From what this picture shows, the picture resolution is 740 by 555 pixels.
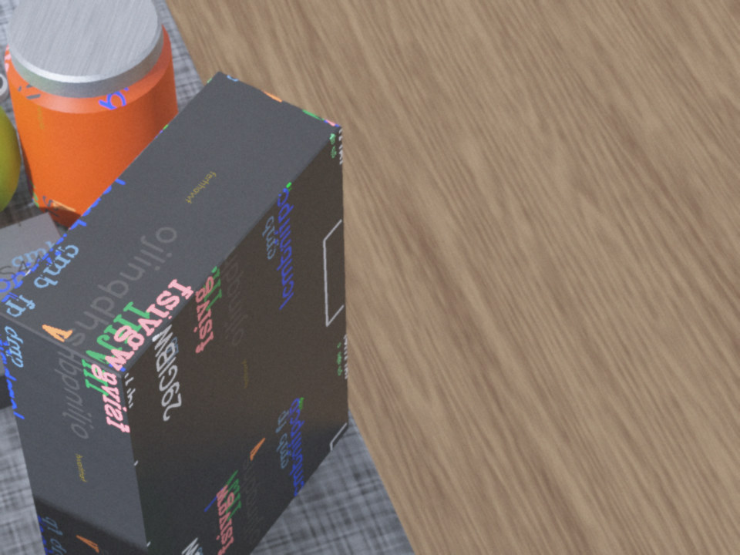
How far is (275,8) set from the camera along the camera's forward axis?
7.651 feet

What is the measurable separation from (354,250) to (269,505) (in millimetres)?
1108

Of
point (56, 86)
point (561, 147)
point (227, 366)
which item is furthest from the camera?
point (561, 147)

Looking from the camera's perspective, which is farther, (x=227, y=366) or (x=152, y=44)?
(x=152, y=44)

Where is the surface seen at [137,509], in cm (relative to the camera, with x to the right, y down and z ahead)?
(-9.4, 9.4, 89.3)

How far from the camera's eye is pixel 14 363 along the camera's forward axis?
0.865 m

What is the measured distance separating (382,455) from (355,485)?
3.013ft

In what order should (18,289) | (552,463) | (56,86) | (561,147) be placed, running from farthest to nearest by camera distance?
(561,147), (552,463), (56,86), (18,289)

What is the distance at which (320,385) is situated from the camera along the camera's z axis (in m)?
1.009

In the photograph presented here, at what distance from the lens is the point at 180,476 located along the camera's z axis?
91.2 centimetres

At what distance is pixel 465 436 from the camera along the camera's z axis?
1976mm

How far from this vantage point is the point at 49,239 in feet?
3.650

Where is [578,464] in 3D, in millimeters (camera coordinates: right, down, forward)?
(185, 166, 1956)

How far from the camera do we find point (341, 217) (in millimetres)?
947

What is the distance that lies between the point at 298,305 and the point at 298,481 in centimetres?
12.4

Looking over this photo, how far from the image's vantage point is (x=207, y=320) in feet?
2.854

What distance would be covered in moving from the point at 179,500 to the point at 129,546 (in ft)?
0.093

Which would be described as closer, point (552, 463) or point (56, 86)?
point (56, 86)

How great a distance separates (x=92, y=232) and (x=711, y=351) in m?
1.245

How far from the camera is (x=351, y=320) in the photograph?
206.2 centimetres

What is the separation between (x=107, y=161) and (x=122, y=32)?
0.217 feet

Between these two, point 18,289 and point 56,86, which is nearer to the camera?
point 18,289

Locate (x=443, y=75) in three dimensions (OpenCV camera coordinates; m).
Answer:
(0.076, -0.208, 2.267)
